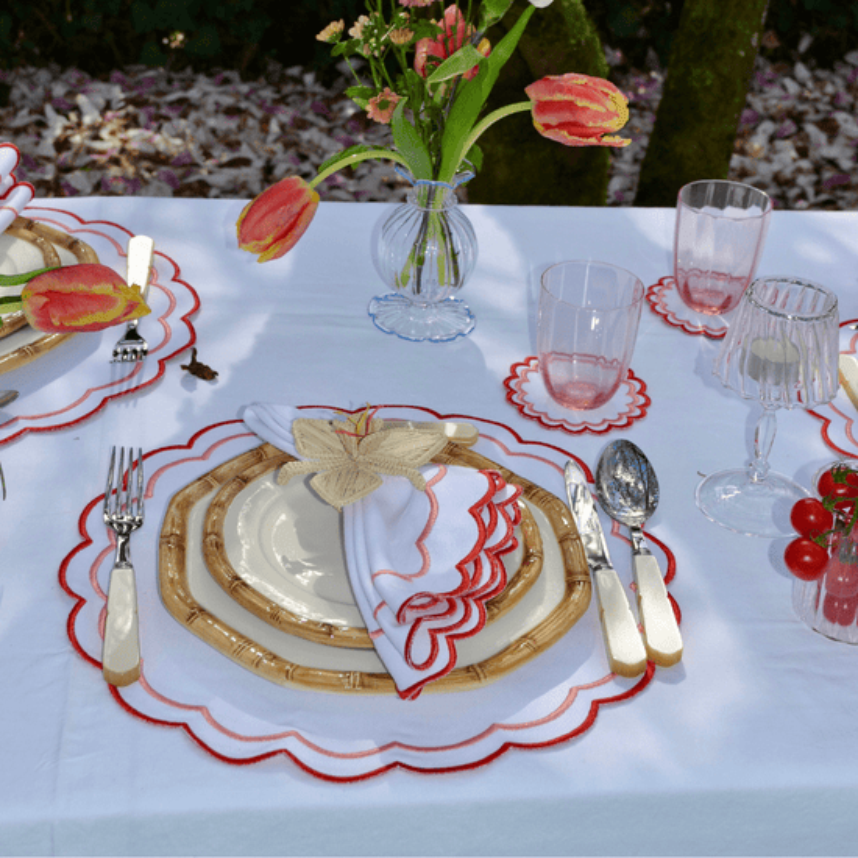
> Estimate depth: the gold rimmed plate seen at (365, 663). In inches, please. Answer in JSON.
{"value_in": 37.3}
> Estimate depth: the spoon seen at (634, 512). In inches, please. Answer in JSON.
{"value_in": 42.2}
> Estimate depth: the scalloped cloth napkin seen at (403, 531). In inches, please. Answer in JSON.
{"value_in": 39.4}
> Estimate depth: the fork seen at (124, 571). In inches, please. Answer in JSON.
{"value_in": 38.7}
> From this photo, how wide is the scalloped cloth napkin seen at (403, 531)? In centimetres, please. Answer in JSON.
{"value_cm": 11.7}
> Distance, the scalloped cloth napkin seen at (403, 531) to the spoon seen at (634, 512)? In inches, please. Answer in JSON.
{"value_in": 6.9}
